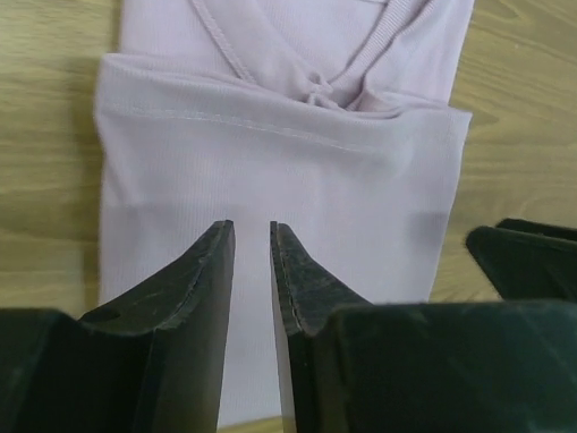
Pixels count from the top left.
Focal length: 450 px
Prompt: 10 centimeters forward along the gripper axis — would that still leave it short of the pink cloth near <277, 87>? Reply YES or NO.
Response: NO

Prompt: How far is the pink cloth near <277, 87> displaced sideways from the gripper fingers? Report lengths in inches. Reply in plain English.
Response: Taken left-right from the claw, the pink cloth near <277, 87> is located 0.4 inches right.

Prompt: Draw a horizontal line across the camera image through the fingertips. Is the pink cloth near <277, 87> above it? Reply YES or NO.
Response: YES.

